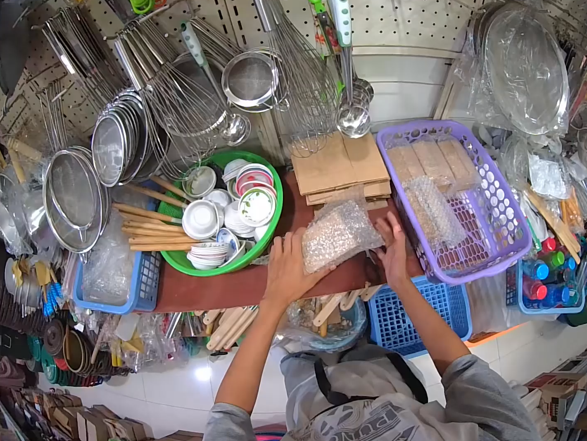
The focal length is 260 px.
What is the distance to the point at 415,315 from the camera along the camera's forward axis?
0.429m

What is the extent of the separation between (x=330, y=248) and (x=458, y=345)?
0.315m

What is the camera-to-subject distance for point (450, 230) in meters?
0.508

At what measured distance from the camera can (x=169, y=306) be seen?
63.8cm

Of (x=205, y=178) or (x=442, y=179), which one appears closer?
(x=442, y=179)

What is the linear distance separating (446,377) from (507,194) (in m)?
0.484

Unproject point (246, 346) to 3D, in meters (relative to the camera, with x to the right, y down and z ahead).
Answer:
(-0.084, 0.212, 0.390)

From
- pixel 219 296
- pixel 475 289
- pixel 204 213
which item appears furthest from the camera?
pixel 475 289

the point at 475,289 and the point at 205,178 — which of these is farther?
the point at 475,289

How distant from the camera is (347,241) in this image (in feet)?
1.519

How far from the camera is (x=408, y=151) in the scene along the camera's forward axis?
0.633 metres

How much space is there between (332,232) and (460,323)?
82.9 cm

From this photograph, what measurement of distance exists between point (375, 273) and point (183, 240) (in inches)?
18.94

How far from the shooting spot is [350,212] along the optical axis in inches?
18.52

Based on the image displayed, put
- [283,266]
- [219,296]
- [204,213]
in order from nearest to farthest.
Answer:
[283,266] → [204,213] → [219,296]

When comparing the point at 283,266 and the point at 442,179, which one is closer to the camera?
the point at 283,266

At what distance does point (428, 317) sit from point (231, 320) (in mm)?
765

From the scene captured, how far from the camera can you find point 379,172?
22.10 inches

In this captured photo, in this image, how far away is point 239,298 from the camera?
64.2cm

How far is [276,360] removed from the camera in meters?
1.292

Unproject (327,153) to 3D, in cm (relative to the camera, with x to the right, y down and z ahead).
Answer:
(7.9, -16.0, 58.9)

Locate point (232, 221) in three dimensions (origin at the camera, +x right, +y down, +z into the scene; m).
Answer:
(-0.147, 0.001, 0.605)

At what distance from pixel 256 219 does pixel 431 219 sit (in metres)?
0.402
